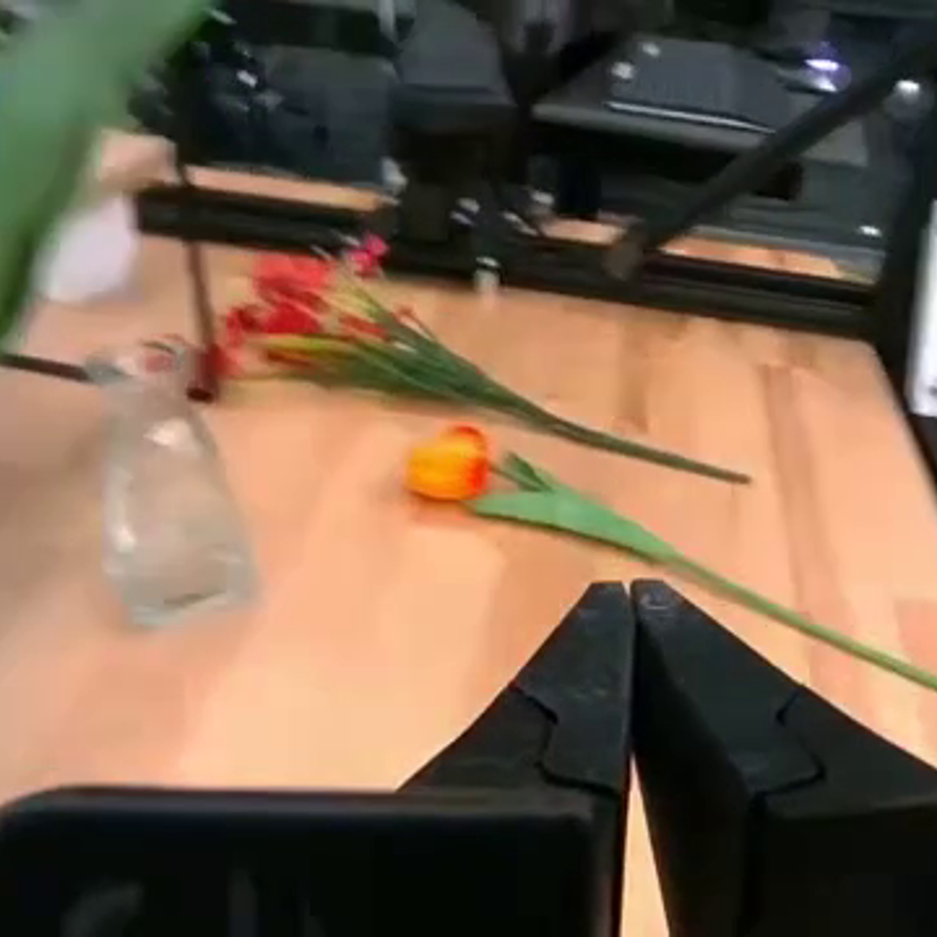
<question>Tell me if the orange bud flower is wider than 80mm.
1: Yes 2: No</question>
<answer>2</answer>
<question>Next: the red spray or the orange bud flower, which is closer to the camera?
1: the orange bud flower 2: the red spray</question>
<answer>1</answer>
